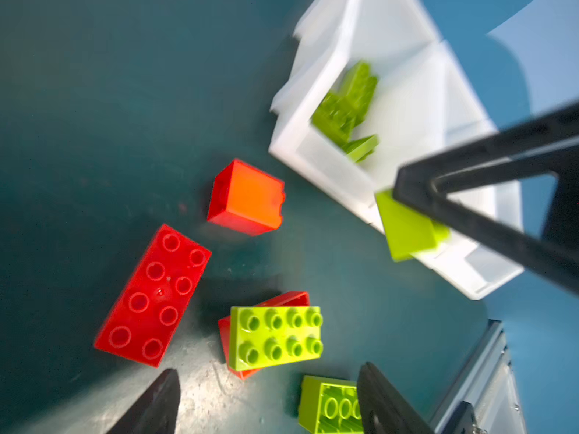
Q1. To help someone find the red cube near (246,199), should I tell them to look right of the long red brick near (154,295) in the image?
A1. Yes

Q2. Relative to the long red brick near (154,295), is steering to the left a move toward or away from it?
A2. Toward

